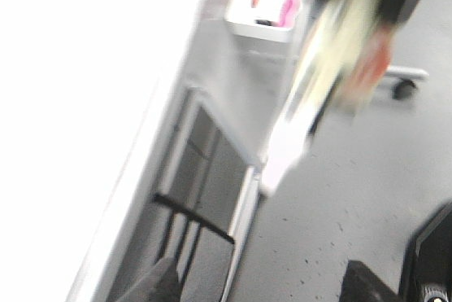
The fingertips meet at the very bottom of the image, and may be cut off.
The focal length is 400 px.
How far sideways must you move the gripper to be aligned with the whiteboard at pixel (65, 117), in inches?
Roughly 5.4 in left for the whiteboard at pixel (65, 117).
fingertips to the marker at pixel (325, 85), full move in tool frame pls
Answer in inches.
Measured from the fingertips in gripper coordinates, the marker at pixel (325, 85) lies 0.8 in right, 2.1 in up and 1.2 in forward.
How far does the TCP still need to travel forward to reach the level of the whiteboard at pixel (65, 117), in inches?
It's 7.6 in.
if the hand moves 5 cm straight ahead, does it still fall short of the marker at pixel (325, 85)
no
